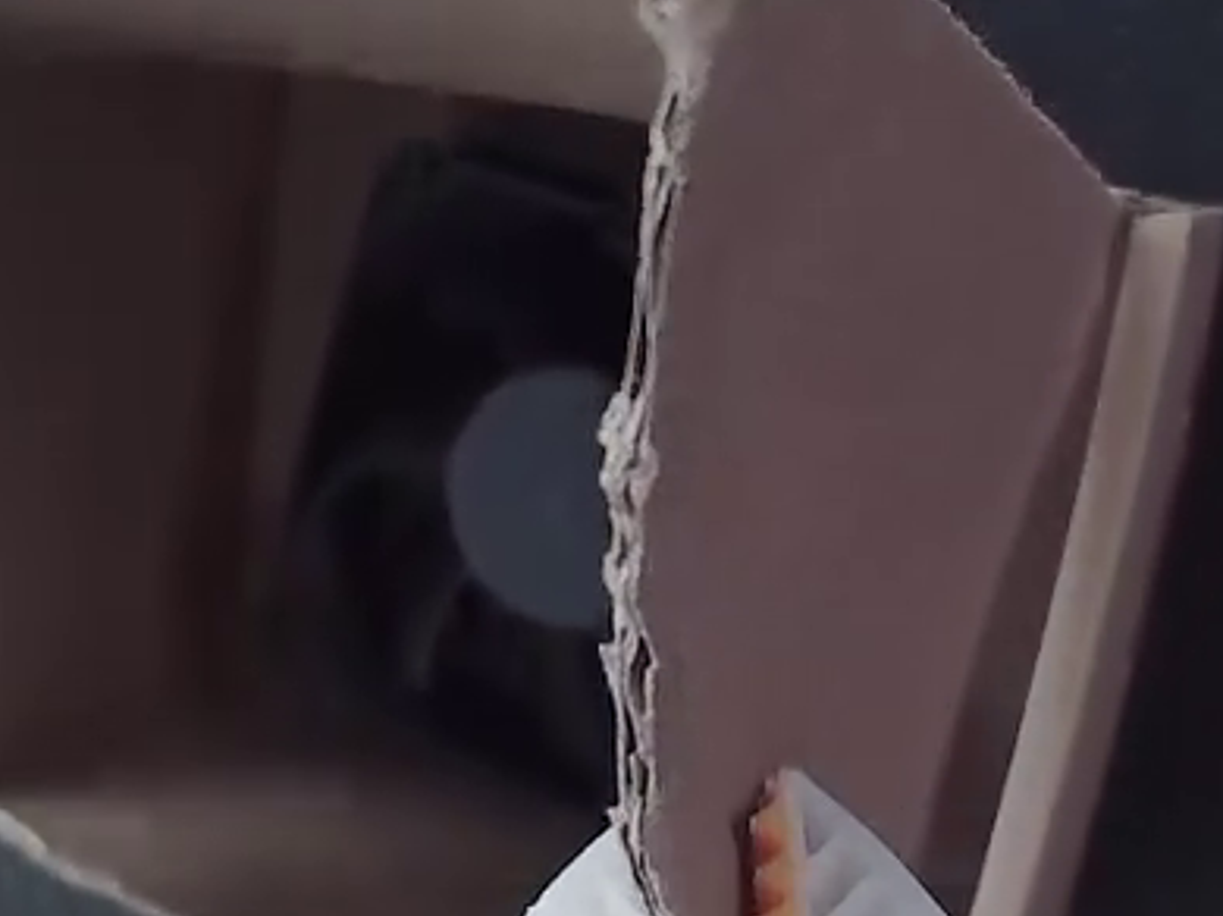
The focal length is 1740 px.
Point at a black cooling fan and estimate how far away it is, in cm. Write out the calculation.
Position in the image: (453, 531)
Edge pixels: (452, 739), (474, 156)
Apparent size = √((474 − 452)² + (739 − 156)²) = 583 px
Real size ≈ 9.9 cm
Distance = focal length × real size ÷ apparent size = 1740 × 9.9 ÷ 583 = 29.5 cm
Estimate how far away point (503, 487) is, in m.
0.27
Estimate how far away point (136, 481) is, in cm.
29.8
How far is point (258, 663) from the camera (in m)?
0.33
